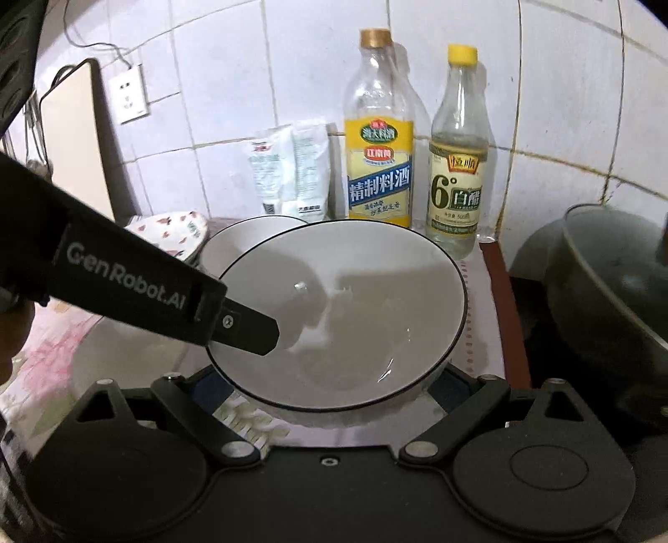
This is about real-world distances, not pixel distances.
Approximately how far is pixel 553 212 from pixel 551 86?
0.172m

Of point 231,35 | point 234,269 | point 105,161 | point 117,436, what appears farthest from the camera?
point 105,161

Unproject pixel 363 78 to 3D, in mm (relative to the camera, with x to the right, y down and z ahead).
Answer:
(35, -229, 278)

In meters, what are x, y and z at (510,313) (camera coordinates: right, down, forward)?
(0.185, 0.024, 0.280)

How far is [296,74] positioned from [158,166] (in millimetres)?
303

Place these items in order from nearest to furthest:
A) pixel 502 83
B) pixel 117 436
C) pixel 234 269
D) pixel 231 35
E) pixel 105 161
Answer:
pixel 117 436 → pixel 234 269 → pixel 502 83 → pixel 231 35 → pixel 105 161

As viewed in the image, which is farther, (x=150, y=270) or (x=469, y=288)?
(x=469, y=288)

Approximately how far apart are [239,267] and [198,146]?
38.1 cm

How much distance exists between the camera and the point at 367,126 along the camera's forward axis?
0.291 metres

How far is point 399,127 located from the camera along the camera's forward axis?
285 millimetres

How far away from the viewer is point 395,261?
15.8 cm

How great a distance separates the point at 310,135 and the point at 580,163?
35.7 cm

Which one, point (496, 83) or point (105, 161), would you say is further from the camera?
point (105, 161)

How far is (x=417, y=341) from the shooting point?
0.446ft

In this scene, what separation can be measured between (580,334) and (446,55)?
0.318 metres

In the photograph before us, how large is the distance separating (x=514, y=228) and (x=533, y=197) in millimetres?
53

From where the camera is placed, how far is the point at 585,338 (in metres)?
0.180

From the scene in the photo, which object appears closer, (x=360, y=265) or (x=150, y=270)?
(x=150, y=270)

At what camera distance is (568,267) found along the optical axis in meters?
0.204

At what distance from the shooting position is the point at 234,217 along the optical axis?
0.493 meters

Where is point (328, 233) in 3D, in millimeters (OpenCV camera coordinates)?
(-1, -31, 169)

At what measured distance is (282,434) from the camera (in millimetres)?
209

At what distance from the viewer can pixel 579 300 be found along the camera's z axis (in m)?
0.187
